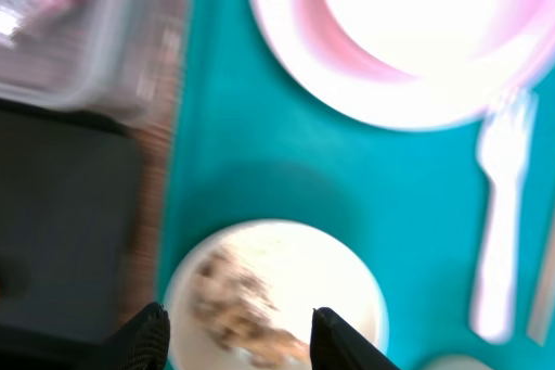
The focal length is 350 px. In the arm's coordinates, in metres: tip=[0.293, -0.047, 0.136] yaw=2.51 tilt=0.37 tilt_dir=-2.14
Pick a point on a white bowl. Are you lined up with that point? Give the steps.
White bowl: pixel (332, 282)
Where the gripper would land: (243, 233)
Gap right in the picture ~ 0.055 m
Gap up in the picture ~ -0.029 m
Picture right, in the arm's axes = (cos(yaw), sin(yaw)) = (cos(2.51), sin(2.51)) = (-0.807, 0.590)
Picture up, in the arm's axes = (-sin(yaw), cos(yaw)) = (-0.590, -0.807)
Move = gap right * picture right + gap up * picture up = 0.055 * (-0.807, 0.590) + (-0.029) * (-0.590, -0.807) = (-0.027, 0.056) m
New position = tip + move = (0.293, -0.047) + (-0.027, 0.056) = (0.266, 0.009) m
Length of the move = sqrt((-0.027)**2 + 0.056**2) = 0.062 m
Lined up (within 0.02 m)? 0.062 >= 0.02, so no
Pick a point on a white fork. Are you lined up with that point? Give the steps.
White fork: pixel (507, 128)
Where the gripper would land: (243, 233)
Gap right in the picture ~ 0.160 m
Gap up in the picture ~ 0.065 m
Picture right, in the arm's axes = (cos(yaw), sin(yaw)) = (cos(2.51), sin(2.51)) = (-0.807, 0.590)
Picture up, in the arm's axes = (-sin(yaw), cos(yaw)) = (-0.590, -0.807)
Move = gap right * picture right + gap up * picture up = 0.160 * (-0.807, 0.590) + 0.065 * (-0.590, -0.807) = (-0.167, 0.042) m
New position = tip + move = (0.293, -0.047) + (-0.167, 0.042) = (0.126, -0.005) m
Length of the move = sqrt((-0.167)**2 + 0.042**2) = 0.172 m
Lined up (within 0.02 m)? 0.172 >= 0.02, so no
